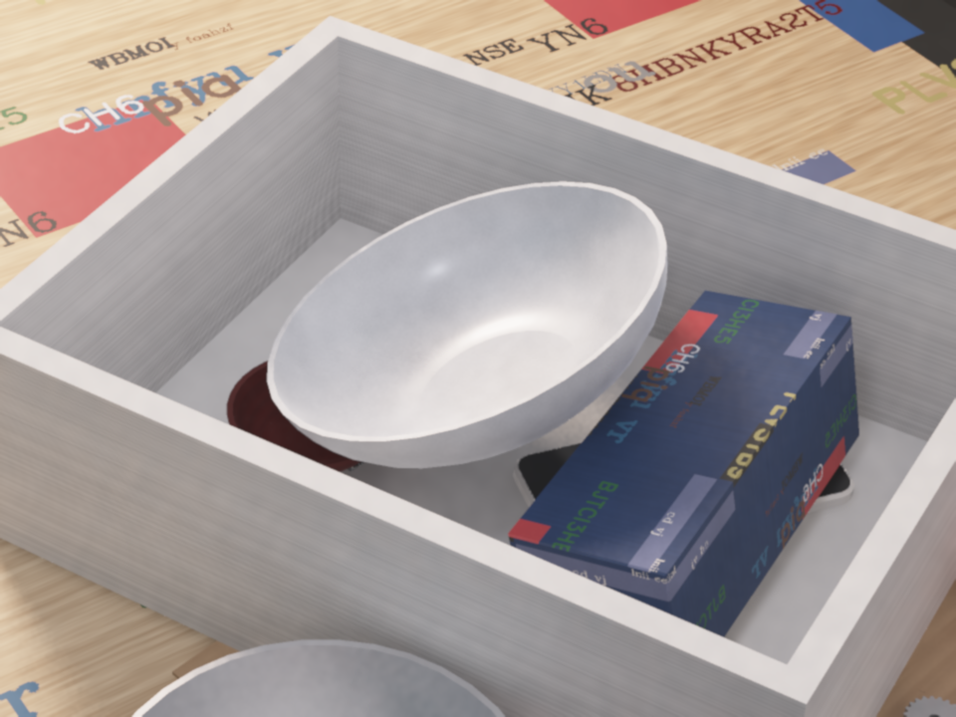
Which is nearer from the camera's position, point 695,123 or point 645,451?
point 645,451

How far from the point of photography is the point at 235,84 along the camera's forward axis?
1326mm

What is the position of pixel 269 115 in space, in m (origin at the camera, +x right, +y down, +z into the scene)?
(-0.104, -0.121, 1.110)

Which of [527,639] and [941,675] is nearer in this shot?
[527,639]

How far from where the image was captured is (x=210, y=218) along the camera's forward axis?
1.095 m

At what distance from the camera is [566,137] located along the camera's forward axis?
1.105 meters

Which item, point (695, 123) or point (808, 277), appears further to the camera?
point (695, 123)

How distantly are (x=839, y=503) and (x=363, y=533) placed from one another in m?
0.274

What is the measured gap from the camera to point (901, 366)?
3.536ft

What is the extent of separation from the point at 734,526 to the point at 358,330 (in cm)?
22.8

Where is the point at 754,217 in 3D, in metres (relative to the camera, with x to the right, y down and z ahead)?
(0.133, -0.068, 1.072)

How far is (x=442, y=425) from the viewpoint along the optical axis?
1031 mm

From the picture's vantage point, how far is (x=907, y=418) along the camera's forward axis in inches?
43.09

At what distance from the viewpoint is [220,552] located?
3.112 ft

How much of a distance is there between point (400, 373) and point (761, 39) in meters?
0.423

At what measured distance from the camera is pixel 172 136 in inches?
50.50

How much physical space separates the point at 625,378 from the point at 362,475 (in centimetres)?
14.9
